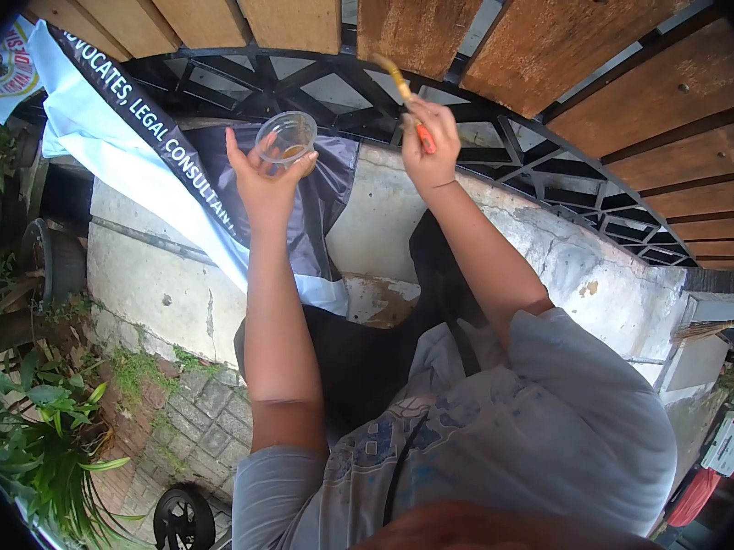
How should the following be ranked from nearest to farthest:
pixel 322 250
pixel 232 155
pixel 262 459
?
pixel 262 459 < pixel 232 155 < pixel 322 250

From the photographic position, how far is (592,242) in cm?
80.9

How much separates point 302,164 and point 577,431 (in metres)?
0.425

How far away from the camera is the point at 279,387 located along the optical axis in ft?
1.137

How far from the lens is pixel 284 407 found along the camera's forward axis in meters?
0.344

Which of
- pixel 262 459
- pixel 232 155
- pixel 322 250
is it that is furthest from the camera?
pixel 322 250

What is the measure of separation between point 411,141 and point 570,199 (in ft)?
1.891

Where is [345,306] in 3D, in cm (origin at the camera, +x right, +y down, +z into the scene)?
(-6.1, 9.1, 81.4)

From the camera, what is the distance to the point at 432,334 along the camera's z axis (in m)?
0.475

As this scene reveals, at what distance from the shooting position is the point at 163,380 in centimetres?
87.9

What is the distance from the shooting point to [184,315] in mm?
818

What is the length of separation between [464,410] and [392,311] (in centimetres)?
58.7

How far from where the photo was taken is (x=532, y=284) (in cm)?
34.2

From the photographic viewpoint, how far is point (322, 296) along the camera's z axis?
0.796 meters

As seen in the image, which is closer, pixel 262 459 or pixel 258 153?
pixel 262 459

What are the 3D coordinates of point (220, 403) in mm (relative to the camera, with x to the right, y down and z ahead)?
(-572, 505, 911)

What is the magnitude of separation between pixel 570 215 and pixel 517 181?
0.708 feet

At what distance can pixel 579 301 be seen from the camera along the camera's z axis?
86.2cm

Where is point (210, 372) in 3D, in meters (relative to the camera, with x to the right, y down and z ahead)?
(-0.560, 0.351, 0.853)

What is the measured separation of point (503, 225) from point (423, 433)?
0.717m

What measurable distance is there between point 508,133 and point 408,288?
51.0 centimetres

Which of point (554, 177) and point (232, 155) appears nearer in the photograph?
point (232, 155)
